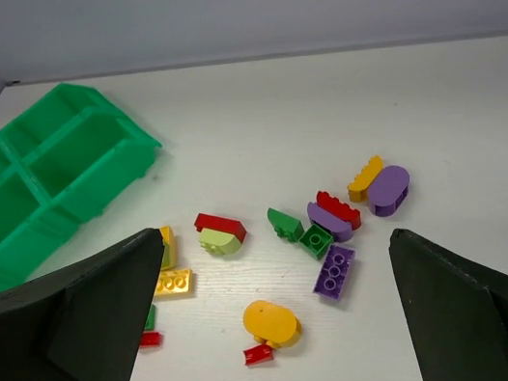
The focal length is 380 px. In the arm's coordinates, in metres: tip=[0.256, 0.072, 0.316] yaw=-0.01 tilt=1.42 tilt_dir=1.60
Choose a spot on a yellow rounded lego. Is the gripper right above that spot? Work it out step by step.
Yellow rounded lego: at (273, 325)
Going straight down, the gripper lands at: (344, 355)
Offset right in the picture ≈ -0.072 m
Offset up in the picture ≈ 0.028 m
Picture right, in the arm's axes = (cos(yaw), sin(yaw)) = (cos(-0.01), sin(-0.01)) = (1.000, -0.010)
Picture up, in the arm's axes = (-sin(yaw), cos(yaw)) = (0.010, 1.000)
Move = offset right · picture right + offset up · picture up = -0.072 · (1.000, -0.010) + 0.028 · (0.010, 1.000) = (-0.072, 0.029) m
Goal = tip + move = (0.256, 0.072) + (-0.072, 0.029) = (0.184, 0.101) m
Distance to move = √((-0.072)² + 0.029²) = 0.078 m
Lined up (within 0.02 m)? 0.078 ≥ 0.02, so no
